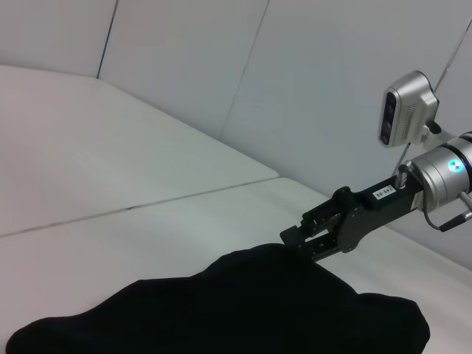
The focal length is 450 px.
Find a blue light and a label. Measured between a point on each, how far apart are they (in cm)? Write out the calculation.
Blue light: at (456, 166), depth: about 46.3 cm
Label: at (389, 189), depth: about 47.9 cm
Gap across the image: about 6.7 cm
Depth gap = 47.9 - 46.3 = 1.6 cm
Distance = sqrt(gap across the image^2 + depth gap^2) = sqrt(6.7^2 + 1.6^2) = 6.9 cm
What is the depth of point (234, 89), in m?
0.94
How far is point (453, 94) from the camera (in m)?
0.74
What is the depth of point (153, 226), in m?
0.52
